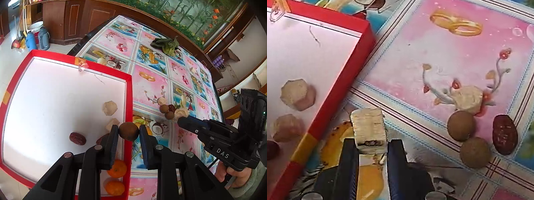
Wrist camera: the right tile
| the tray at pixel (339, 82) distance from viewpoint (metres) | 0.220 |
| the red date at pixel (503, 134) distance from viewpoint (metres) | 0.170 |
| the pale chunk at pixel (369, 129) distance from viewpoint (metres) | 0.116 |
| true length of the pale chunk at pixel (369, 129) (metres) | 0.022 |
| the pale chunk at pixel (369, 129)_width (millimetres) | 14 |
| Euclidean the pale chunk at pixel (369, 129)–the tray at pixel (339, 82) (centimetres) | 10.9 |
